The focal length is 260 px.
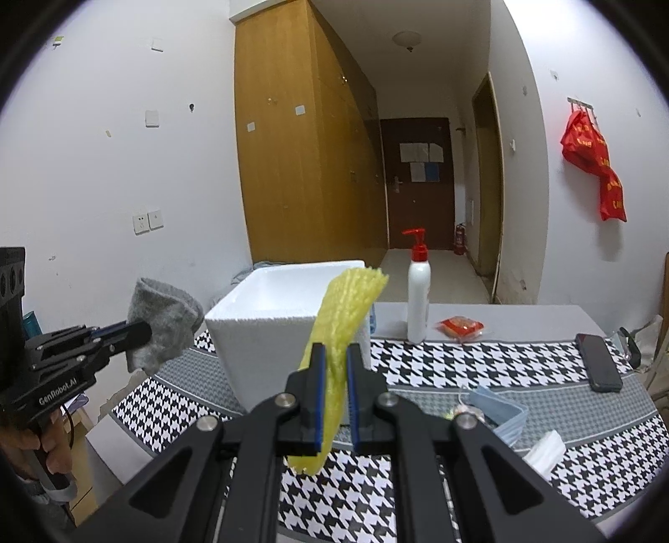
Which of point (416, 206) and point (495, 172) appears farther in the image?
point (416, 206)

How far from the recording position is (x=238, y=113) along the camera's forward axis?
53.93 inches

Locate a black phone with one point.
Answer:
[598,368]

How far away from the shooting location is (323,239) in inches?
60.73

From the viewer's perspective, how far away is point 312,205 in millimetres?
1476

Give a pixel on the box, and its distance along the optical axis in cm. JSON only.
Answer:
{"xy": [259, 346], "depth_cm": 25.1}

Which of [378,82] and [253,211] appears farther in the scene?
[378,82]

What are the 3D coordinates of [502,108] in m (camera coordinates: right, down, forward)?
(1.254, -1.318, 1.267)

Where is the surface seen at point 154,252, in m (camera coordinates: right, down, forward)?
(-0.864, -0.151, 1.003)

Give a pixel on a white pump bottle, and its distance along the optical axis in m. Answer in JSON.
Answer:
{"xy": [418, 292], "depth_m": 0.404}

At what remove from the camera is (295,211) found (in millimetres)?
1525

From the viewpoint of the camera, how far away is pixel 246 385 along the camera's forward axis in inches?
10.80

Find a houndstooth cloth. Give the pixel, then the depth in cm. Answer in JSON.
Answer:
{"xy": [460, 359], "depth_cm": 37.9}

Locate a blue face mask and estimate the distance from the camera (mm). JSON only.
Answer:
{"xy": [497, 409], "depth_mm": 237}

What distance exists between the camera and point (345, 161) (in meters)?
1.811

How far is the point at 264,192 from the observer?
154.1 centimetres

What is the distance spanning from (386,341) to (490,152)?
2.658 metres

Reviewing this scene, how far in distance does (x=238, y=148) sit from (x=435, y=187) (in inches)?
115.77

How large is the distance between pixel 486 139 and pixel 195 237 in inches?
109.28

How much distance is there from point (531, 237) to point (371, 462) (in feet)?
5.161

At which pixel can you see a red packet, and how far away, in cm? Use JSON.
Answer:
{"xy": [460, 326], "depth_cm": 43.2}

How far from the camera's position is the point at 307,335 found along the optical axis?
0.792 ft

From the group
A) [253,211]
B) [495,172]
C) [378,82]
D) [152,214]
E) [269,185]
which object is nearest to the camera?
[152,214]
